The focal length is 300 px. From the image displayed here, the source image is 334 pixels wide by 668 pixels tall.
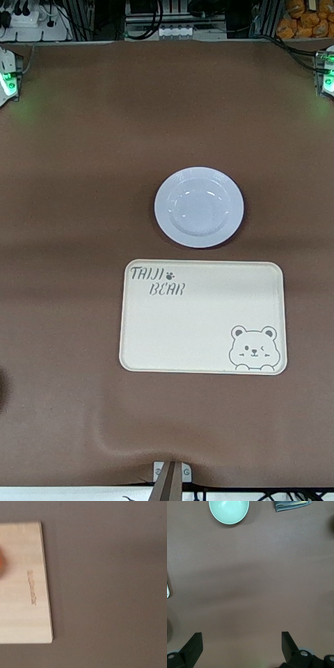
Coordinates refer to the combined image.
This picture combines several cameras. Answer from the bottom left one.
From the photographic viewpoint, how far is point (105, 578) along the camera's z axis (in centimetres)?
54.2

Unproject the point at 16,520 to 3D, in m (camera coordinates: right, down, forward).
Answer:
(-0.116, -0.111, 0.505)

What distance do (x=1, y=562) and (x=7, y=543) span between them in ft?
0.123

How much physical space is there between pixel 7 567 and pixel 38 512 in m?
0.113

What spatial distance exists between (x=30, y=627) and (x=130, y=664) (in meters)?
0.219

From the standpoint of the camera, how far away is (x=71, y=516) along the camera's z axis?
49.8cm

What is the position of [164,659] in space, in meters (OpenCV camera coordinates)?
(0.165, 0.154, 0.610)

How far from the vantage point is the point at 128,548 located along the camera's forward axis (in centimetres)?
51.7

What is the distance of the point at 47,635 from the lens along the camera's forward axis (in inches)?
22.94

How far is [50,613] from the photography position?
564 mm

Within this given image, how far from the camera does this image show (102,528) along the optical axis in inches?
19.86

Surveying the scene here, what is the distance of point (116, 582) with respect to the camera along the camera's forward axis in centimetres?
54.5

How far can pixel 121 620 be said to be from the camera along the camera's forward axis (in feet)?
1.890

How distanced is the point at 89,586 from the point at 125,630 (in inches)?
4.60

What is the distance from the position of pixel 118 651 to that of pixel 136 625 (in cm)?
7.0

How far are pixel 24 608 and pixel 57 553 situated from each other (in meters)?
0.123

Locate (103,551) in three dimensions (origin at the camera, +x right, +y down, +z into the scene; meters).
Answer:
(0.035, -0.059, 0.521)

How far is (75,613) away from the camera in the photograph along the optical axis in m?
0.575
